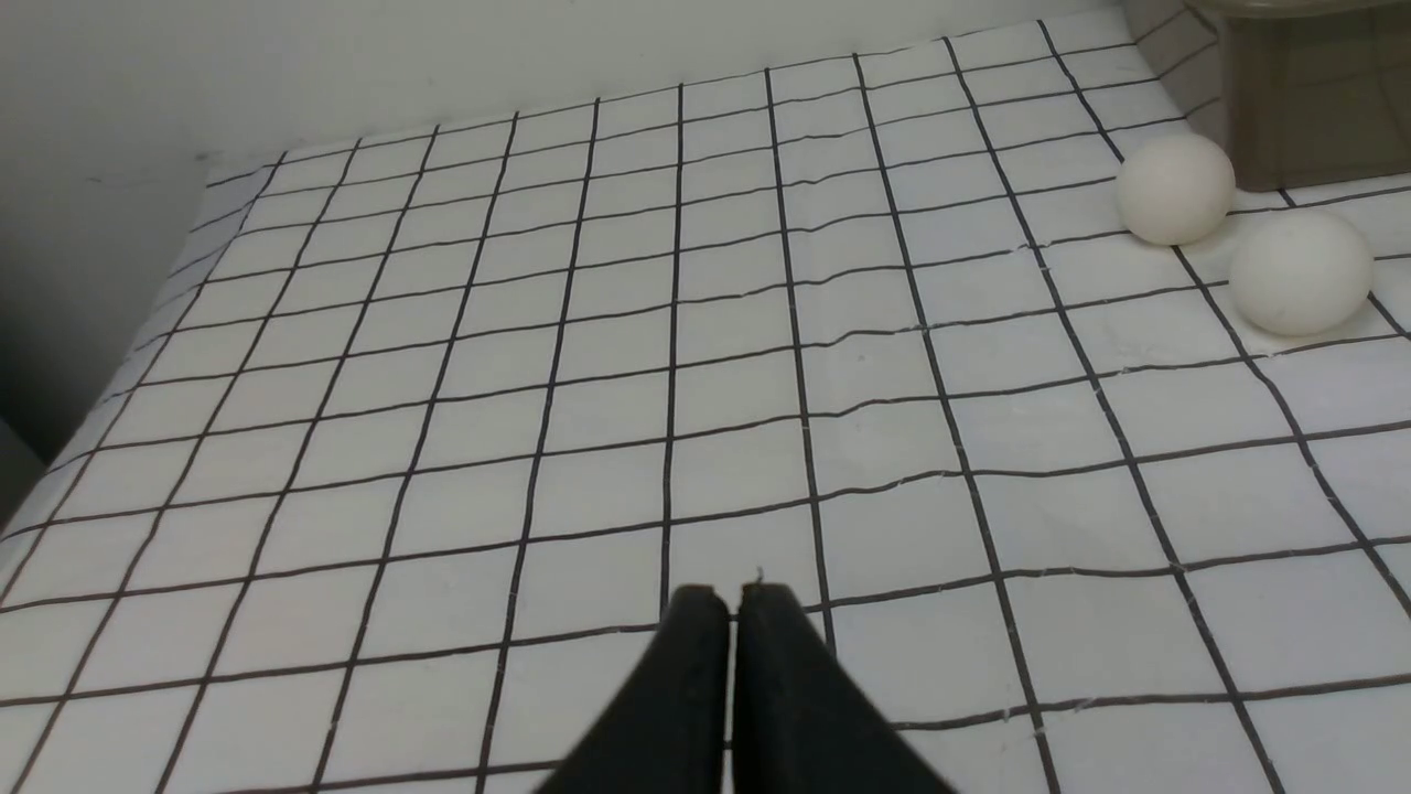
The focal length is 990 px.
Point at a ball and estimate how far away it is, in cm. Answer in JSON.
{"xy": [1177, 172], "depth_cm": 35.9}
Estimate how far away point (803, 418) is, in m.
0.344
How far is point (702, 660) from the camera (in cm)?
9.5
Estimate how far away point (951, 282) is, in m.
0.384
